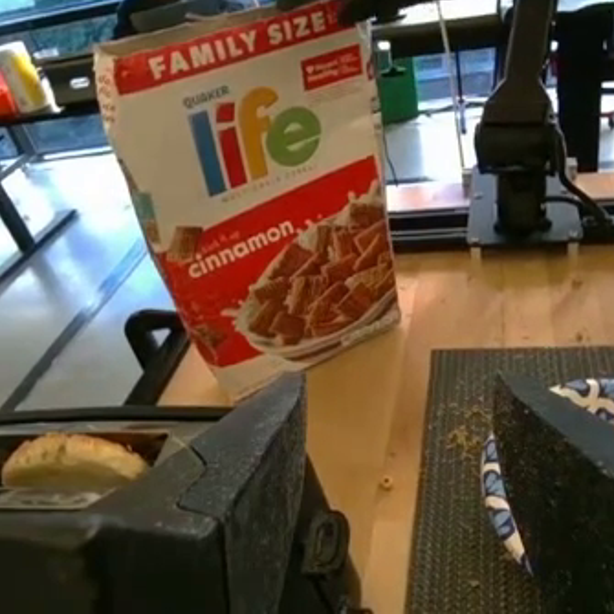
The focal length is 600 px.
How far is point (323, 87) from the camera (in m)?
0.481
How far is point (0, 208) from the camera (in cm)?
279.0
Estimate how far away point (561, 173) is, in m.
0.638
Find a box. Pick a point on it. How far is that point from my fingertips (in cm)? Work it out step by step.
Where the fingertips would meet: pixel (397, 394), depth ≈ 11.0 cm
Box: pixel (237, 94), depth ≈ 44.3 cm
Ahead = object depth − fingertip depth = 44.3 − 11.0 = 33.3 cm
Right of the fingertips ≈ -8.9 cm
Down from the fingertips ≈ -16.6 cm
Distance = √(ahead² + right² + down²) = √(33.3² + (-8.9)² + (-16.6)²) = 38.3 cm
